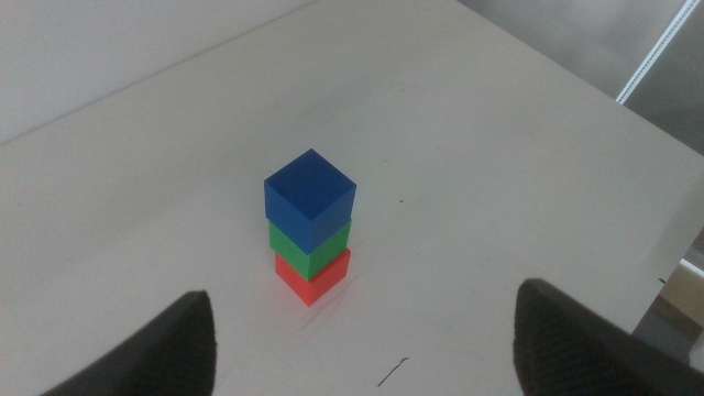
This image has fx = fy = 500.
(1) left or right of the jaws: the blue cube at (309, 190)
(A) right (B) left
Solution: B
(2) In the approach direction, what's the distance between the fingertips and the blue cube at (309, 190)?
(A) 44cm (B) 25cm
Solution: B
